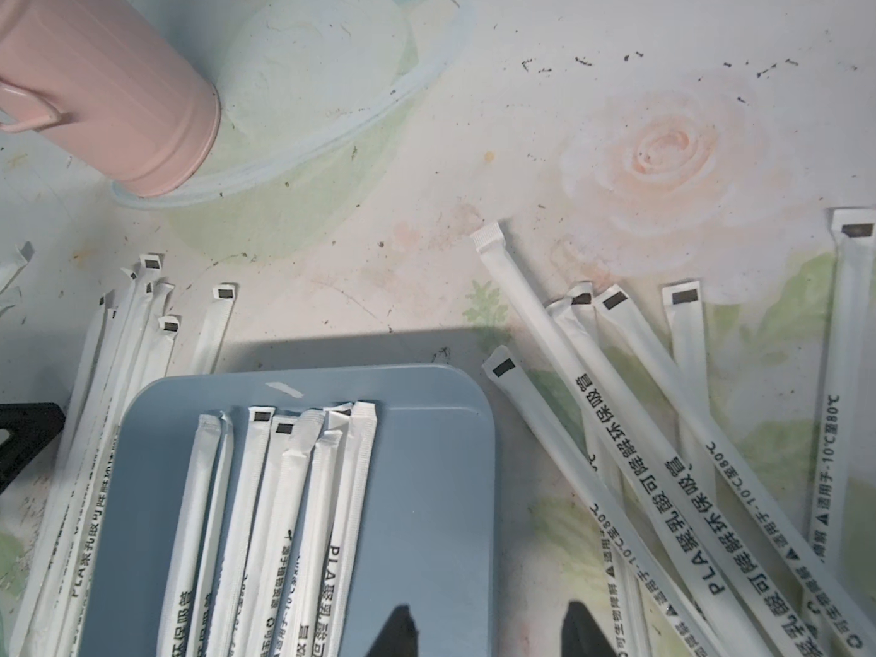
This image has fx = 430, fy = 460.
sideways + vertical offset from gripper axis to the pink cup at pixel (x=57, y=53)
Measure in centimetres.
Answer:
The gripper should go 21.5 centimetres left and 12.9 centimetres up.
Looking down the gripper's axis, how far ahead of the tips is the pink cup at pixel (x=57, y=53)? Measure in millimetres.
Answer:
The pink cup at pixel (x=57, y=53): 197 millimetres.
